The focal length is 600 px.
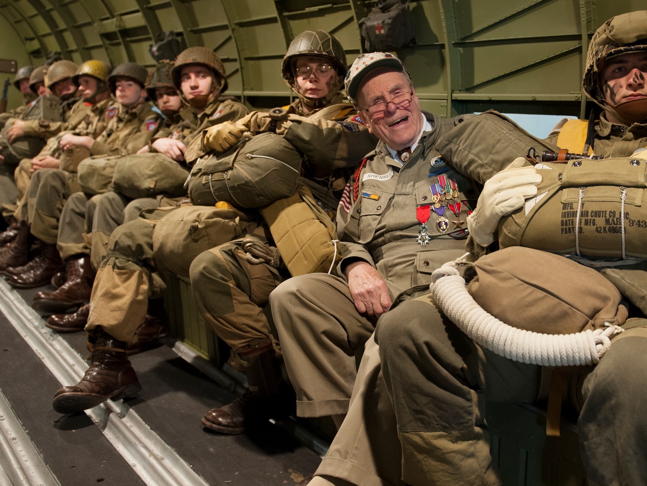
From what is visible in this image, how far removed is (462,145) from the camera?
7.13 feet

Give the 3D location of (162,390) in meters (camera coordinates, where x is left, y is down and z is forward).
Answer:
(0.83, 0.76, 3.16)

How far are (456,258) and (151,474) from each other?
1.44m

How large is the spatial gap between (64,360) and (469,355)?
2.66 meters

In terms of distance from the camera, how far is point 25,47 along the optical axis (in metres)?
9.83

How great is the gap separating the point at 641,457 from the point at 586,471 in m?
0.20

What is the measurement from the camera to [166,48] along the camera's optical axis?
251 inches

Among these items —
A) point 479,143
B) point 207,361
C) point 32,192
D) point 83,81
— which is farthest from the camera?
point 83,81

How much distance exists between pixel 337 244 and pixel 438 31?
2047 mm

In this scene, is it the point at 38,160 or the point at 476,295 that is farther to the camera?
the point at 38,160

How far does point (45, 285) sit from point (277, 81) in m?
2.70

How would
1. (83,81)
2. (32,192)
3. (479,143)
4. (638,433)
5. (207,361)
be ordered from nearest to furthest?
(638,433) → (479,143) → (207,361) → (32,192) → (83,81)

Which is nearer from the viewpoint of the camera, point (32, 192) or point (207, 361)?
point (207, 361)

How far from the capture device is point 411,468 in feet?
5.24

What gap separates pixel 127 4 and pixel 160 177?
14.4ft

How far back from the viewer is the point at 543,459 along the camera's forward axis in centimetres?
165

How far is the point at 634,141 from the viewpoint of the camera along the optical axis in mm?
2052

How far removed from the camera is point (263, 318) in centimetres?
265

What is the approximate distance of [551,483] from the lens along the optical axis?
5.39ft

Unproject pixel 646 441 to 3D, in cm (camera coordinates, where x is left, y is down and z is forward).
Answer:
(-67, 41, 121)

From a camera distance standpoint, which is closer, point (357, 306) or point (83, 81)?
point (357, 306)

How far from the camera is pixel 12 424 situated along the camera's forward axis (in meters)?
2.74

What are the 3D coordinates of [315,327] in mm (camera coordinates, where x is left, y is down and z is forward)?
(26, 299, 2137)
